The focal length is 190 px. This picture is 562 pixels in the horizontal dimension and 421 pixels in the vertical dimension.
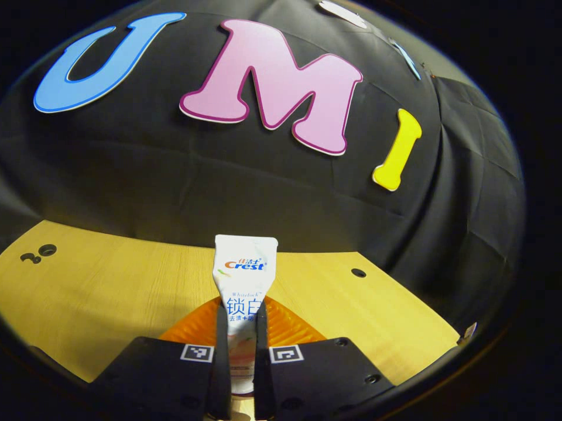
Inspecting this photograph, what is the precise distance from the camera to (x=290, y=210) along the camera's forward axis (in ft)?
1.44

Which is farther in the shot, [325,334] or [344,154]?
[344,154]

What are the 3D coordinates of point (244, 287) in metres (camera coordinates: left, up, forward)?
(0.023, -0.062, 0.119)

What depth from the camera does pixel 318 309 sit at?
32.6 cm

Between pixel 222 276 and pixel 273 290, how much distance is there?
10.55 inches

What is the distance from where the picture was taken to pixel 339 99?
332mm

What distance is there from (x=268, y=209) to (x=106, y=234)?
405mm

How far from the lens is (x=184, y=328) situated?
77mm

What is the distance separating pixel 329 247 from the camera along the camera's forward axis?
0.56 metres

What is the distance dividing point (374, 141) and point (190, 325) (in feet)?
1.73

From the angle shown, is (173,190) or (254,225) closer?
(173,190)

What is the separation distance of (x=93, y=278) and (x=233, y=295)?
0.30 meters

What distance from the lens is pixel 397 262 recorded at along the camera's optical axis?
2.202 ft

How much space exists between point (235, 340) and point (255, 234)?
1.159 feet

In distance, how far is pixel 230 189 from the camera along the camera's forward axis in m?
0.36

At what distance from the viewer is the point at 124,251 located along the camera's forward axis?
28.4cm

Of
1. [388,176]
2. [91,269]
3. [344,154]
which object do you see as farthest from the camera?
[388,176]

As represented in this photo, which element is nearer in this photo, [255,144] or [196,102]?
[196,102]

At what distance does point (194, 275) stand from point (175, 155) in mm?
262

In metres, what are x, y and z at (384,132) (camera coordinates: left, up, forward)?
(-0.296, 0.237, 0.414)

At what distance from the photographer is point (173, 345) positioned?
0.05m

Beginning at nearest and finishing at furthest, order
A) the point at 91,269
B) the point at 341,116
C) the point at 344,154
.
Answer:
the point at 91,269 < the point at 341,116 < the point at 344,154

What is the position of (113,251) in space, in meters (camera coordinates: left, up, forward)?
(0.343, -0.099, 0.266)
